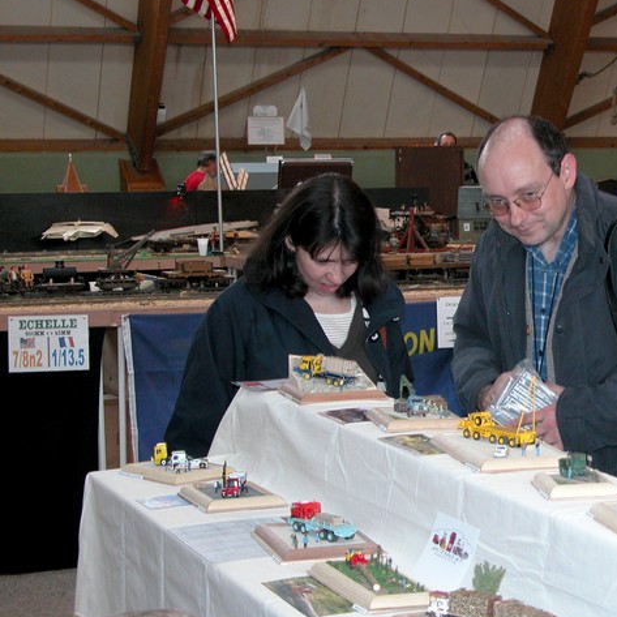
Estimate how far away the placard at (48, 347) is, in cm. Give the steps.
Edge pixels: (8, 343), (89, 343)
Physical size ≈ 30.5 cm
Size in the image = 89 - 8 = 81 px
Focal length ≈ 1870 px
Distance from the camera = focal length × physical size / size in the image = 1870 × 30.5 / 81 = 704.1 cm
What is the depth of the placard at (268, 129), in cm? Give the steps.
Edge pixels: (246, 131), (285, 131)
Physical size ≈ 33.9 cm
Size in the image = 285 - 246 = 39 px
Distance from the camera = focal length × physical size / size in the image = 1870 × 33.9 / 39 = 1625.5 cm
